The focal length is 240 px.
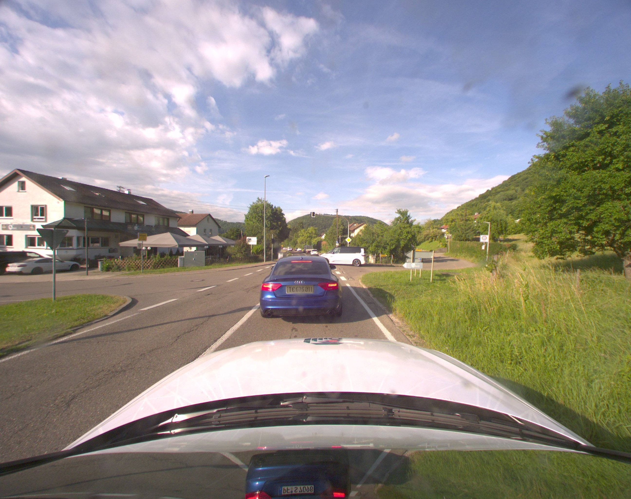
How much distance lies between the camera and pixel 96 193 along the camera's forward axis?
30.5 metres

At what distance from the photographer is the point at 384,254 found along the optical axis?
27.1m

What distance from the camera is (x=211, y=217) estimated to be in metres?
53.5

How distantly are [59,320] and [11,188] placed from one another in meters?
34.1

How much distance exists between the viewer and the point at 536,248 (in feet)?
35.0

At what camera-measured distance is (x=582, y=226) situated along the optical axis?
371 inches

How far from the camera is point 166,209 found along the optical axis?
4028cm

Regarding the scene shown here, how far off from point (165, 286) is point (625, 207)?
18583 millimetres

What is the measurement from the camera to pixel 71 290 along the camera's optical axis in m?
11.6

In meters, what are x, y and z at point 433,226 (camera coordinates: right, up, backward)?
(36.92, 6.76, -76.71)

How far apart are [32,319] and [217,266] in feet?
51.6

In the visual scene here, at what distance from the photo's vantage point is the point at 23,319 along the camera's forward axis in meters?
6.42

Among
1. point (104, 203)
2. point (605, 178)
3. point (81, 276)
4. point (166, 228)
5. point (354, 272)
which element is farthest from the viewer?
point (166, 228)

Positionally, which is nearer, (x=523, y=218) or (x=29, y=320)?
(x=29, y=320)

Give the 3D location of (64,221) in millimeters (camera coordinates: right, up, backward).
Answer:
(-26098, 2687, -24136)

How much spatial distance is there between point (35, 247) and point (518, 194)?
144 feet

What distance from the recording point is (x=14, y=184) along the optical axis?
25120mm

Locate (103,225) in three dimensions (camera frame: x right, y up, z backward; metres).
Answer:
(-25.21, 2.57, -27.50)

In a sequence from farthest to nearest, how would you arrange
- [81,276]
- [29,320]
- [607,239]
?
[81,276]
[607,239]
[29,320]

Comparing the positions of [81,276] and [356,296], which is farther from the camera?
[81,276]

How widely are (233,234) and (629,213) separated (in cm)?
4942

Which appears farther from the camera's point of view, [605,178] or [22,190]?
[22,190]

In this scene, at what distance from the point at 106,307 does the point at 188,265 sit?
17.5 metres
